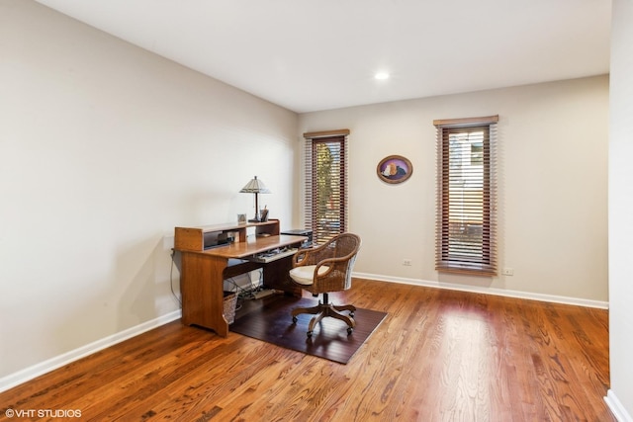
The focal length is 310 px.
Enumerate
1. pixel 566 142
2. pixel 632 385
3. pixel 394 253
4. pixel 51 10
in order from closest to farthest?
1. pixel 632 385
2. pixel 51 10
3. pixel 566 142
4. pixel 394 253

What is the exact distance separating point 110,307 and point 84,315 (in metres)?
0.20

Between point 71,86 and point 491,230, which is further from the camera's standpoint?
point 491,230

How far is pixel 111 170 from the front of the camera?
271 cm

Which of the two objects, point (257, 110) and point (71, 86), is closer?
point (71, 86)

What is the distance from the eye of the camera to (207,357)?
2535 mm

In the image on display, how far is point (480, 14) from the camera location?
2.36 metres

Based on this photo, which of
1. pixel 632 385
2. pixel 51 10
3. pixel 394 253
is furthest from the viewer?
pixel 394 253

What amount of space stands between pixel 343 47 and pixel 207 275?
8.21 feet

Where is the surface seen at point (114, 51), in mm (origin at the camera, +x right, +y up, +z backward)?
(-1762, 1387, -2719)

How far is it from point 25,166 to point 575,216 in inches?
211

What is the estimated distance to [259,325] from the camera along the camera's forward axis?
3146 mm

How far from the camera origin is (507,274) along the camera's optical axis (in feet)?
13.3

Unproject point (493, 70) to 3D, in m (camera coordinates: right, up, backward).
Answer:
(1.94, 1.55, -3.44)

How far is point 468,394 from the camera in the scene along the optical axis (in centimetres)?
206

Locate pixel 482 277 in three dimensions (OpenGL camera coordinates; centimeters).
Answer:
(222, -89, -418)

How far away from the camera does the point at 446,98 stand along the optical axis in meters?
4.30

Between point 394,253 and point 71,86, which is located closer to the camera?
point 71,86

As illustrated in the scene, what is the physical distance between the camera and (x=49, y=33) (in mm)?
2314

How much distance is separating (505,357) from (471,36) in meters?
2.70

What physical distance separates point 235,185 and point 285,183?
45.6 inches

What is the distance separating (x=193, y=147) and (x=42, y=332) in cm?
208

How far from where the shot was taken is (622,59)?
70.6 inches
